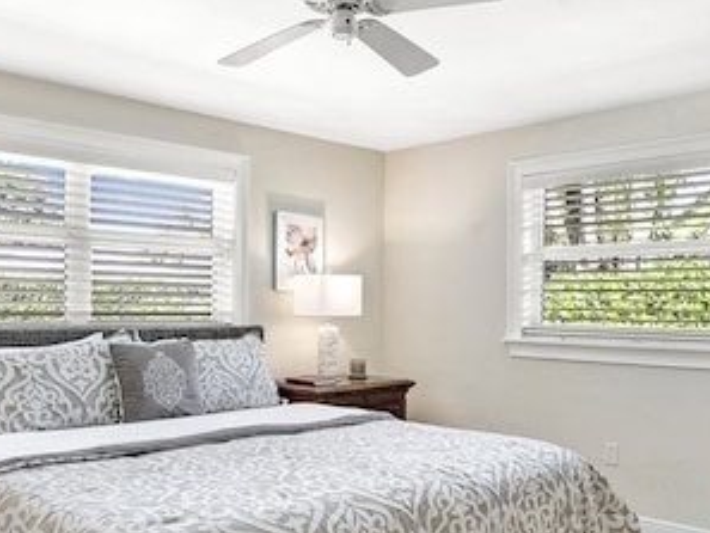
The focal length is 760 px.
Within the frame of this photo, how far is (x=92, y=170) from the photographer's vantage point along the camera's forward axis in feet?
13.1

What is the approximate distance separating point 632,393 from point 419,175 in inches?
80.7

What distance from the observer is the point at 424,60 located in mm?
2687

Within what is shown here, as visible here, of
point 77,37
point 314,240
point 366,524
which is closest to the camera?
point 366,524

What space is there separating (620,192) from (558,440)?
4.85 ft

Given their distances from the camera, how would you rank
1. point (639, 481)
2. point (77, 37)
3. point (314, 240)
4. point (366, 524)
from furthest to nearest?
point (314, 240) > point (639, 481) > point (77, 37) > point (366, 524)

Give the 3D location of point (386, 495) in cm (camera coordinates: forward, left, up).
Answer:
(218, -9, -68)

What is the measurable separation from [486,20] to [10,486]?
8.04 ft

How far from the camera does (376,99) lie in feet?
13.8

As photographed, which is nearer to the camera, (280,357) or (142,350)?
(142,350)

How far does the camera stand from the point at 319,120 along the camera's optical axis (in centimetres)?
468

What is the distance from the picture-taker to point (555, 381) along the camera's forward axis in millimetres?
4512

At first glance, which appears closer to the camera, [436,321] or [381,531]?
[381,531]

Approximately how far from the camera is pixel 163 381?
11.0ft

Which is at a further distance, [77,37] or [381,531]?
[77,37]

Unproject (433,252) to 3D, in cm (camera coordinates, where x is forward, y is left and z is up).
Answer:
(520, -53, 8)

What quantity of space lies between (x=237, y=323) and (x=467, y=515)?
250 cm

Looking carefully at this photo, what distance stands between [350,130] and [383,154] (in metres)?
0.69

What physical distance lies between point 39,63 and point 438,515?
2.77 metres

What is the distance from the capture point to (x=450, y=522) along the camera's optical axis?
2286mm

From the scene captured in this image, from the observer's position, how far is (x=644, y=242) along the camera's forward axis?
4.29 meters

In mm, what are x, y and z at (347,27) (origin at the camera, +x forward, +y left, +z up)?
(2634, 31, 803)

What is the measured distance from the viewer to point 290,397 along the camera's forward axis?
433 cm
